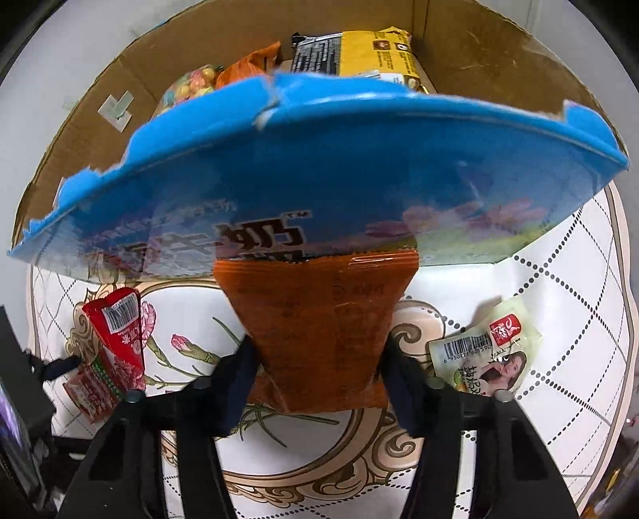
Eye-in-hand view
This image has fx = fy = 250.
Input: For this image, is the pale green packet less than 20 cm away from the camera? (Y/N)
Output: Y
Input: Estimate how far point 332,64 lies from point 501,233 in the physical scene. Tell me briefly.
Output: Straight line: 15.1 cm.
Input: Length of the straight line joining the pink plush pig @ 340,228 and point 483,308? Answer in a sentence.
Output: I don't see a pink plush pig.
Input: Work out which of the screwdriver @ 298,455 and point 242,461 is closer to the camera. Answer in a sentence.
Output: I can't answer that: there isn't a screwdriver in the photo.
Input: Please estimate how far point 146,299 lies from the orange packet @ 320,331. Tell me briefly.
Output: Around 14.3 cm.
